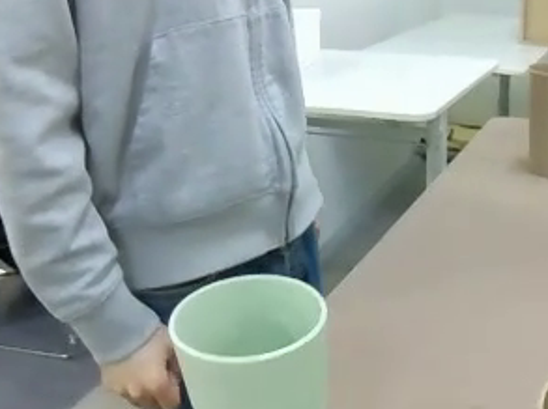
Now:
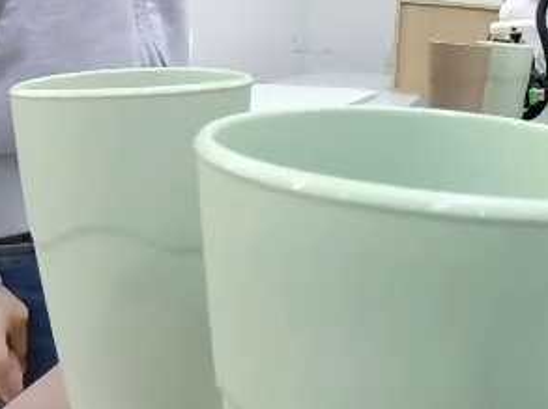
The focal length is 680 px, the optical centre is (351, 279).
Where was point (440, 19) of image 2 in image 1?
out of view
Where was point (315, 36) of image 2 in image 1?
out of view
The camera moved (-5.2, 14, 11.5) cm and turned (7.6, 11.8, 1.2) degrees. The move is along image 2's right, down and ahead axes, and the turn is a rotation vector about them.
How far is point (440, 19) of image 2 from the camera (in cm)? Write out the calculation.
In image 1: out of view, so can't triangulate
Depth by eye ~ 234.6 cm
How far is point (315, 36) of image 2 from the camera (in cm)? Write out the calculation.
In image 1: out of view, so can't triangulate
Depth by eye ~ 371.2 cm
